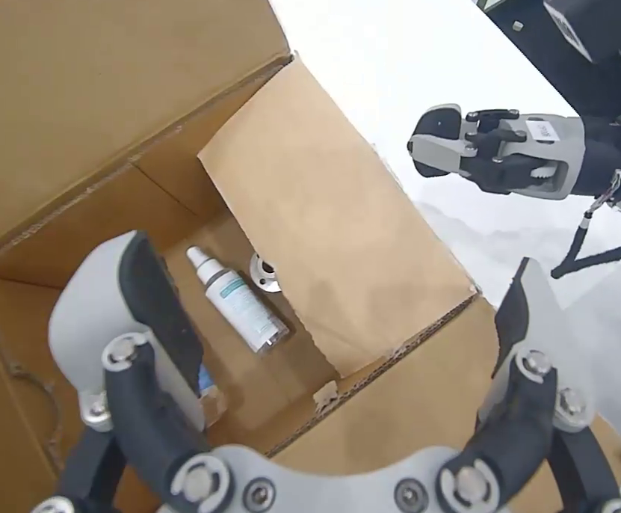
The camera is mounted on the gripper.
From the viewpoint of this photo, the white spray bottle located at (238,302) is 36.8 cm away.
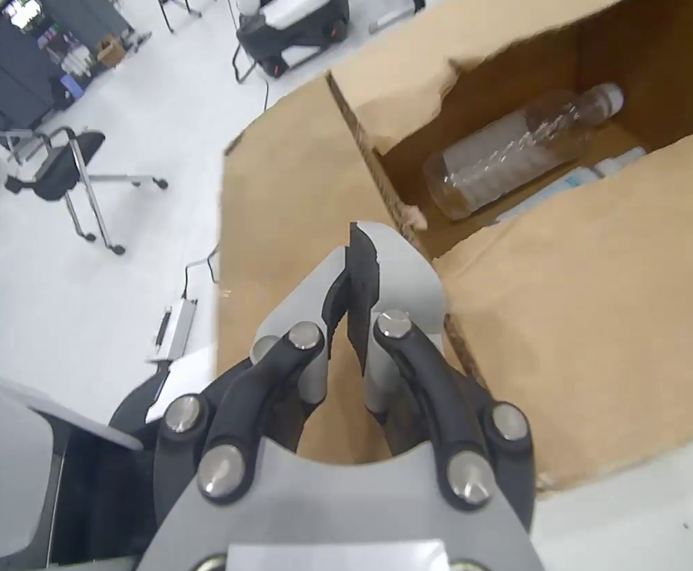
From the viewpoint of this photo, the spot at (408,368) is 7.8 cm away.
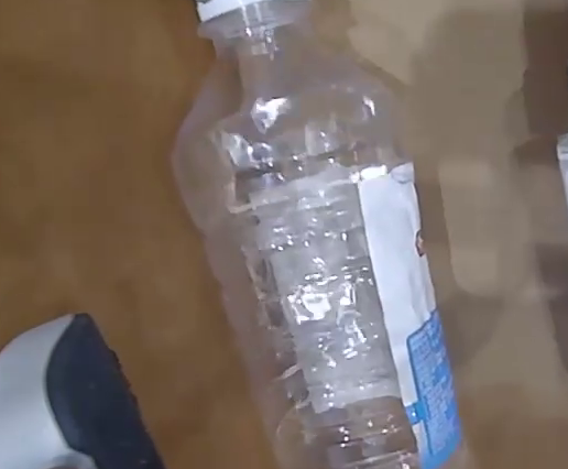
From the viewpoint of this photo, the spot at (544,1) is 16.5 cm away.
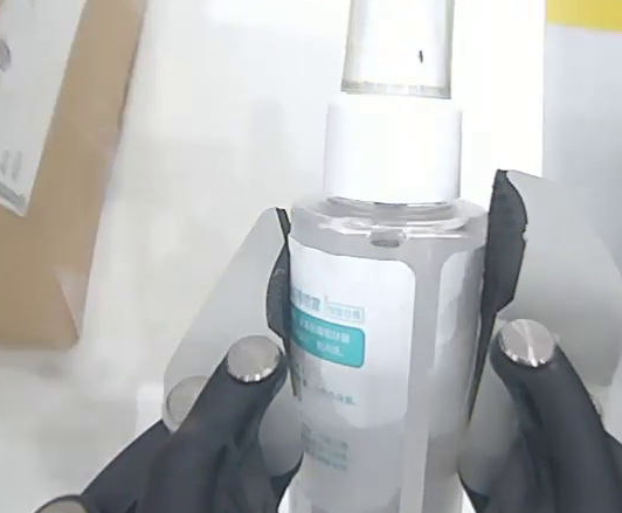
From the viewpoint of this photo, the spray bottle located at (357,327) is 10.2 cm away.
